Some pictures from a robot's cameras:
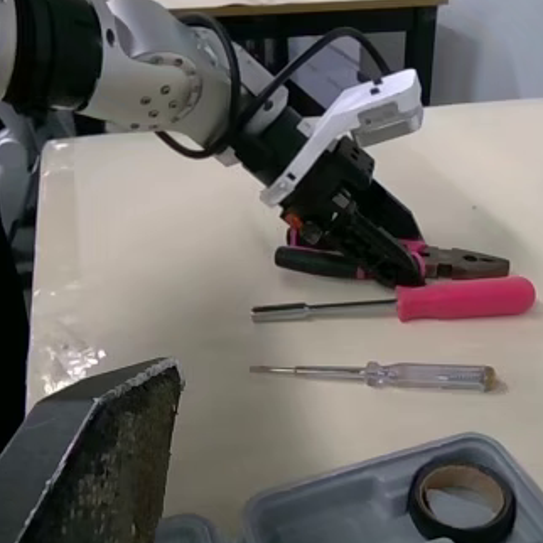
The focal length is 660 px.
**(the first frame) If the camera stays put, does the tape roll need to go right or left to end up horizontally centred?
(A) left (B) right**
(A) left

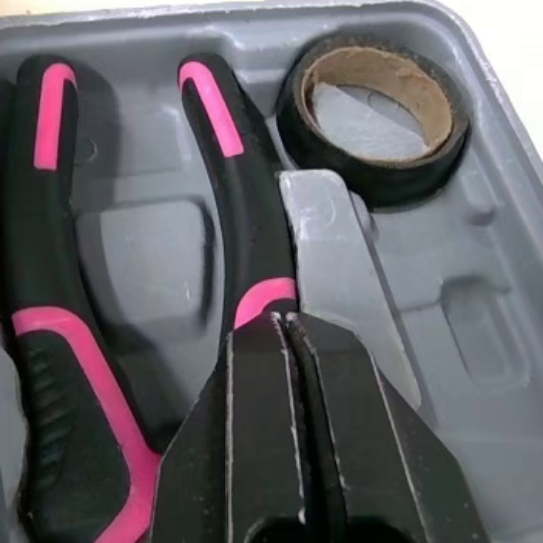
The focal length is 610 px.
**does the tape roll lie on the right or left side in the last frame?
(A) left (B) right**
(B) right

